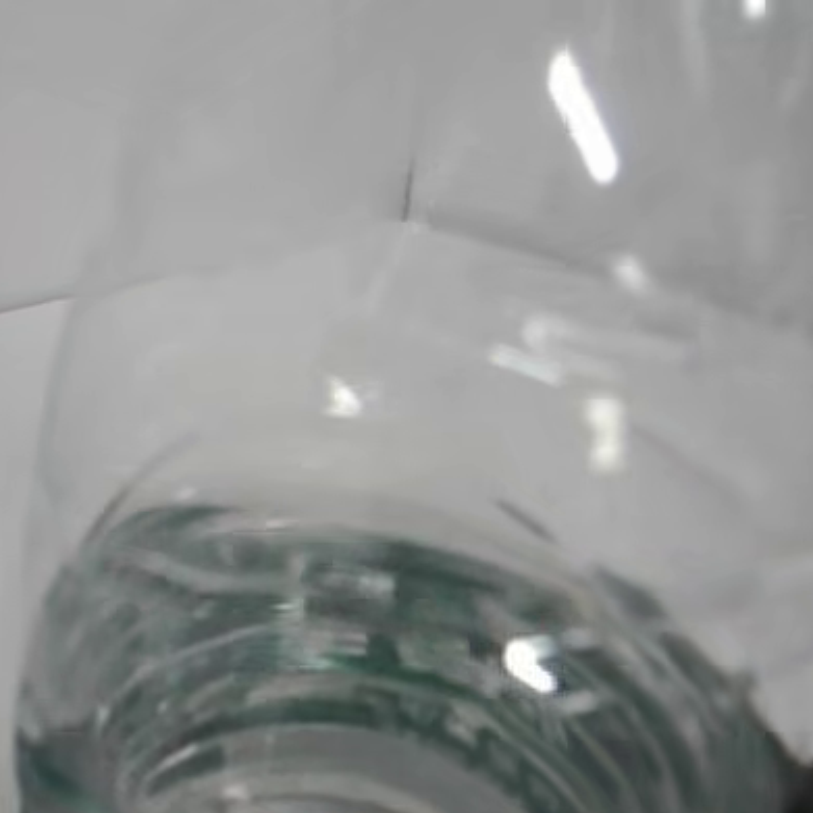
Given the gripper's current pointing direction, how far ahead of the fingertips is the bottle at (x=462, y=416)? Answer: 26.4 centimeters
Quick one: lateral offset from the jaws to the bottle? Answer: right 5.6 centimeters
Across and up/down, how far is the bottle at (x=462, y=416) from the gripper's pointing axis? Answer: right 5.6 centimeters, down 4.4 centimeters
